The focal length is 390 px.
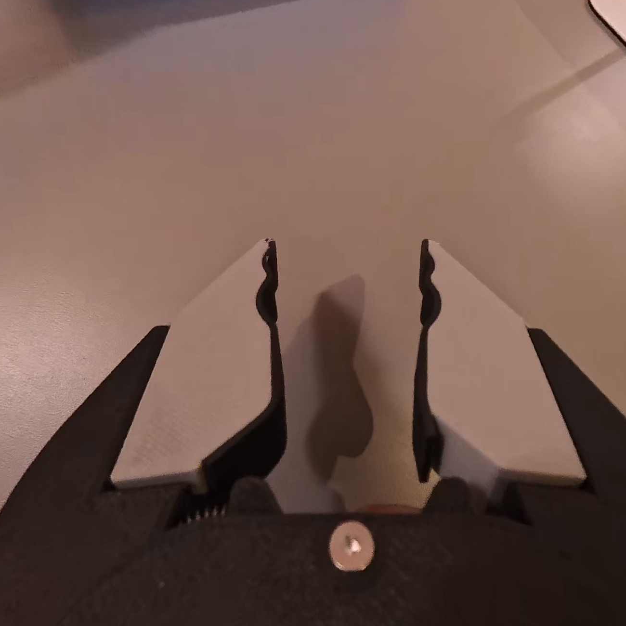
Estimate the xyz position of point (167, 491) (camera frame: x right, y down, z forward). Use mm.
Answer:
(-22, 27, 64)

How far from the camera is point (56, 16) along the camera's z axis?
0.228 m

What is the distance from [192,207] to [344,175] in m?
0.081

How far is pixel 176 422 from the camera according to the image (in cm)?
7.4

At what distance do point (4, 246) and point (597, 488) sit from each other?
0.227 meters

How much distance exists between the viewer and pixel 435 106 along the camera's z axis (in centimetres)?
22.8

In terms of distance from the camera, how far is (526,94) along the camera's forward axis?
23.7 cm

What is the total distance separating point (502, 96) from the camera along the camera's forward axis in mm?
234

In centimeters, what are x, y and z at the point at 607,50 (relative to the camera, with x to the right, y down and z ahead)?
(22.3, -19.9, 25.6)

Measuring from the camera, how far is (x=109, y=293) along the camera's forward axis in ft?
0.594

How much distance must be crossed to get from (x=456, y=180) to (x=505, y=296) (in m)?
0.073

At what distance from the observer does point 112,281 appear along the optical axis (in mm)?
183

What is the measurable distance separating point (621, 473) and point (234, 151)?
20.8 cm

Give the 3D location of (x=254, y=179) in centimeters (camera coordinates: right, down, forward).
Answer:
(-3.0, -7.1, 20.4)

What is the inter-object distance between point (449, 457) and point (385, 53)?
26.2cm

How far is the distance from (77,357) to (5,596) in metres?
0.131

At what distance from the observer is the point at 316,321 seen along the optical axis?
7.18 inches

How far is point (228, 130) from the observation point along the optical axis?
212 millimetres
